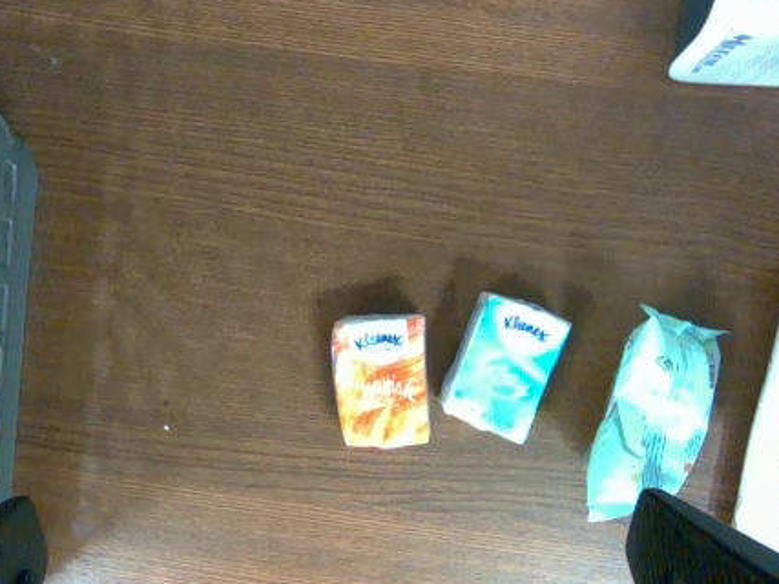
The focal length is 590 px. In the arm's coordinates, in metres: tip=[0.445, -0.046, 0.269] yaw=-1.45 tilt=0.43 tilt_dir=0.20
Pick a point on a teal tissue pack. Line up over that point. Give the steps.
Teal tissue pack: at (515, 334)
Going straight down, the gripper lands at: (356, 365)
Offset right in the picture ≈ 0.090 m
Offset up in the picture ≈ 0.018 m
Picture right, in the arm's axes = (cos(yaw), sin(yaw)) = (cos(-1.45), sin(-1.45)) = (0.121, -0.993)
Picture up, in the arm's axes = (-sin(yaw), cos(yaw)) = (0.993, 0.121)
Move = offset right × picture right + offset up × picture up = 0.090 × (0.121, -0.993) + 0.018 × (0.993, 0.121) = (0.029, -0.087) m
New position = tip + move = (0.445, -0.046) + (0.029, -0.087) = (0.474, -0.133) m
Distance to move = √(0.029² + (-0.087)²) = 0.092 m
Lined up before moving (within 0.02 m)? 0.092 ≥ 0.02, so no
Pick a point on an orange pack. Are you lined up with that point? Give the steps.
Orange pack: at (378, 342)
Going straight down, the gripper lands at: (356, 365)
Offset right in the picture ≈ 0.012 m
Offset up in the picture ≈ 0.014 m
Picture right, in the arm's axes = (cos(yaw), sin(yaw)) = (cos(-1.45), sin(-1.45)) = (0.121, -0.993)
Picture up, in the arm's axes = (-sin(yaw), cos(yaw)) = (0.993, 0.121)
Move = offset right × picture right + offset up × picture up = 0.012 × (0.121, -0.993) + 0.014 × (0.993, 0.121) = (0.015, -0.010) m
New position = tip + move = (0.445, -0.046) + (0.015, -0.010) = (0.460, -0.056) m
Distance to move = √(0.015² + (-0.010)²) = 0.018 m
Lined up (within 0.02 m)? 0.018 < 0.02, so yes
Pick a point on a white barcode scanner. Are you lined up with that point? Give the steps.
White barcode scanner: at (767, 35)
Going straight down, the gripper lands at: (356, 365)
Offset right in the picture ≈ 0.210 m
Offset up in the picture ≈ 0.175 m
Picture right, in the arm's axes = (cos(yaw), sin(yaw)) = (cos(-1.45), sin(-1.45)) = (0.121, -0.993)
Picture up, in the arm's axes = (-sin(yaw), cos(yaw)) = (0.993, 0.121)
Move = offset right × picture right + offset up × picture up = 0.210 × (0.121, -0.993) + 0.175 × (0.993, 0.121) = (0.199, -0.187) m
New position = tip + move = (0.445, -0.046) + (0.199, -0.187) = (0.644, -0.233) m
Distance to move = √(0.199² + (-0.187)²) = 0.273 m
Lined up (within 0.02 m)? 0.273 ≥ 0.02, so no
